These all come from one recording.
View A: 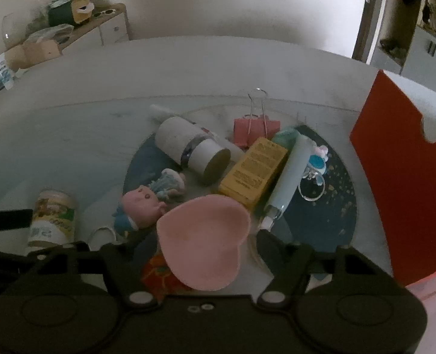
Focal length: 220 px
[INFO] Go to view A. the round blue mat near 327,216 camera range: 19.1 centimeters
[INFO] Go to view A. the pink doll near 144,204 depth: 16.2 centimeters
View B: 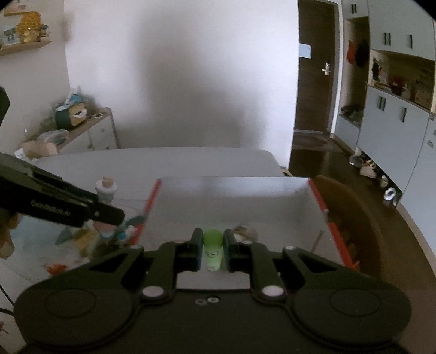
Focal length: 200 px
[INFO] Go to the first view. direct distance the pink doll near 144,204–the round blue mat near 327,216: 16.2 centimeters
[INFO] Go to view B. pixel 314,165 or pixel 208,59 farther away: Pixel 314,165
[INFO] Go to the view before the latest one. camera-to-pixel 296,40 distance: 97.2 centimeters
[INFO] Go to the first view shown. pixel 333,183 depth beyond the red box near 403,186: 6.4 centimeters
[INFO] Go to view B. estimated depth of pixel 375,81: 144.7 centimeters
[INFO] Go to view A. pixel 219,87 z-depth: 32.3 centimeters
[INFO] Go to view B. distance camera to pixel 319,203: 28.8 centimeters
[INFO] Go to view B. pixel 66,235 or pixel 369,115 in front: Pixel 66,235
